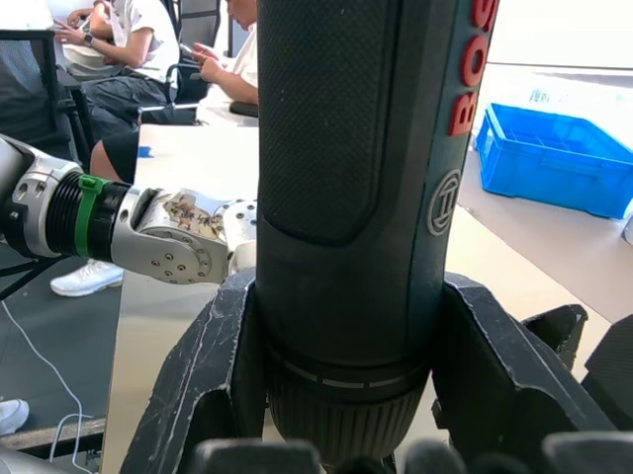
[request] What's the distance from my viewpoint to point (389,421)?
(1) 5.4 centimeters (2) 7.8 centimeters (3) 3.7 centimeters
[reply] 2
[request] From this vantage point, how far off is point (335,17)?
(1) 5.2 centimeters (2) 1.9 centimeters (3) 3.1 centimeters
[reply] 1
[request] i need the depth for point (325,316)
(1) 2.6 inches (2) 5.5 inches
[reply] 1
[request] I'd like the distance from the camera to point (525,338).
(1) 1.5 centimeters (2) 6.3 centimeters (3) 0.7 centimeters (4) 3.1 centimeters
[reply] 2
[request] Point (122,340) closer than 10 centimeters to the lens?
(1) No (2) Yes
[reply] 1
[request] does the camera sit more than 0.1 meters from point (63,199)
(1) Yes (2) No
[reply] 1
